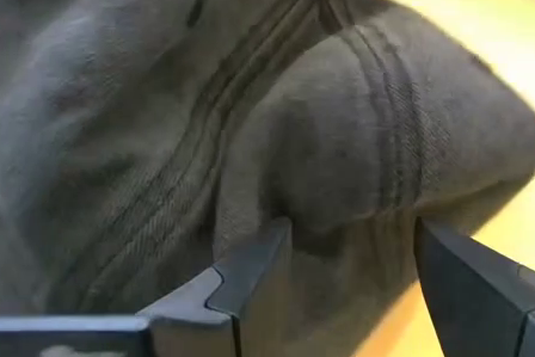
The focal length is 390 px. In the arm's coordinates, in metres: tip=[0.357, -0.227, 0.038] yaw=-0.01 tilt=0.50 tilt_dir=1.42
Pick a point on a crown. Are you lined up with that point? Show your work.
Crown: pixel (355, 137)
Spot straight below the gripper: (358, 239)
Error right in the picture ≈ -0.003 m
Error up in the picture ≈ 0.026 m
Picture right, in the arm's axes = (cos(yaw), sin(yaw)) = (cos(-0.01), sin(-0.01)) = (1.000, -0.010)
Picture up, in the arm's axes = (-sin(yaw), cos(yaw)) = (0.010, 1.000)
Move = error right × picture right + error up × picture up = -0.003 × (1.000, -0.010) + 0.026 × (0.010, 1.000) = (-0.003, 0.026) m
New position = tip + move = (0.357, -0.227) + (-0.003, 0.026) = (0.354, -0.201) m
Distance to move = √((-0.003)² + 0.026²) = 0.026 m
Lined up (within 0.02 m)? 0.026 ≥ 0.02, so no
